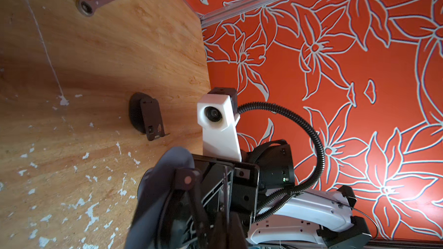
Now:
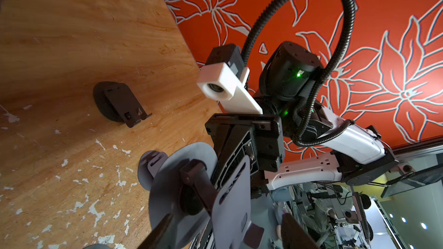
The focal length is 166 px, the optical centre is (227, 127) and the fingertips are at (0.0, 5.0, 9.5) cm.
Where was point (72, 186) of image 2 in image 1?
[82, 181]
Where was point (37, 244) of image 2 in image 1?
[31, 233]
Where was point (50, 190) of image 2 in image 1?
[64, 178]
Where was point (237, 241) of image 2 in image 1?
out of view
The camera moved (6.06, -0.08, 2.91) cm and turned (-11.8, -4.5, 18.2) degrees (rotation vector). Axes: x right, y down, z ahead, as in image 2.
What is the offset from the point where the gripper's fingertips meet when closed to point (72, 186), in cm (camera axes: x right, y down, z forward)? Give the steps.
Match in image 1: (82, 181)
Lens distortion: small
Without the rotation = (82, 181) rotated by (11.8, 4.5, -18.2) degrees = (127, 179)
Parallax in x = 127 − 72 = 55 px
Pixels from centre = 127 − 227 = -100 px
Depth = (focal length × move right − pixels from centre × move ahead) / parallax = (166 × 6.06 − (-100) × 2.91) / 55 = (1005.96 − (-291)) / 55 = 1296.96 / 55 = 23.6 cm
Right of the camera ≈ -22.2 cm
Down from the camera ≈ 7.9 cm
Offset = (right, down, depth) − fingertips = (-22.2, 7.9, 23.6) − (0.0, 5.0, 9.5) = (-22.2, 2.9, 14.1) cm
Would closing now pinch that exact spot? no
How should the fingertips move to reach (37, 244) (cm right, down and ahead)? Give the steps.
Match in image 1: (31, 233)
Lens distortion: small
Without the rotation = (31, 233) rotated by (11.8, 4.5, -18.2) degrees = (109, 227)
Parallax in x = 109 − 37 = 72 px
Pixels from centre = 109 − 227 = -118 px
Depth = (focal length × move right − pixels from centre × move ahead) / parallax = (166 × 6.06 − (-118) × 2.91) / 72 = (1005.96 − (-343.38)) / 72 = 1349.34 / 72 = 18.7 cm
Right of the camera ≈ -21.5 cm
Down from the camera ≈ 12.4 cm
Offset = (right, down, depth) − fingertips = (-21.5, 12.4, 18.7) − (0.0, 5.0, 9.5) = (-21.5, 7.4, 9.2) cm
Would closing now pinch that exact spot? no
